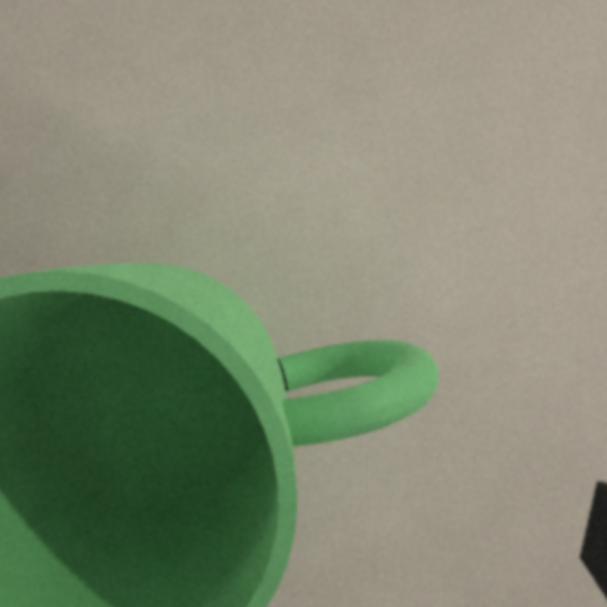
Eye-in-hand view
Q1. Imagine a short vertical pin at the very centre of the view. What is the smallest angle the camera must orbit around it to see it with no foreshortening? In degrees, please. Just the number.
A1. 84

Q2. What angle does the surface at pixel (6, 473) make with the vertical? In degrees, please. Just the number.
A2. 2

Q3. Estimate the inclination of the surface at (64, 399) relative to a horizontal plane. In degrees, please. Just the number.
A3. 0

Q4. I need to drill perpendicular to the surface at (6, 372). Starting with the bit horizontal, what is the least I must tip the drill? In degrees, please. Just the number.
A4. 2

